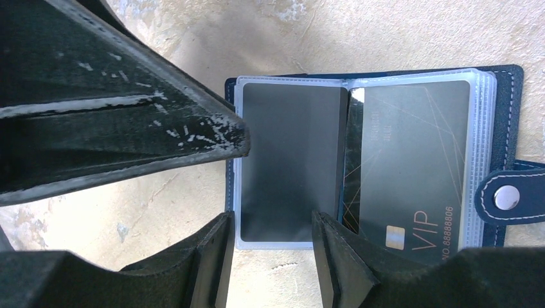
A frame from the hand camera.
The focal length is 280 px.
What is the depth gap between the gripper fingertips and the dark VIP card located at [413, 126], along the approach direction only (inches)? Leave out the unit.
0.6
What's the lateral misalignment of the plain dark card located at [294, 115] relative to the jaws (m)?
right 0.011
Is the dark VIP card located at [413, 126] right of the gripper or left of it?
right
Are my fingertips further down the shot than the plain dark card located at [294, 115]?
yes
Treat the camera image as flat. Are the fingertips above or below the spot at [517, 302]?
above
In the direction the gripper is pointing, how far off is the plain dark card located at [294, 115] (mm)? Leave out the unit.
41
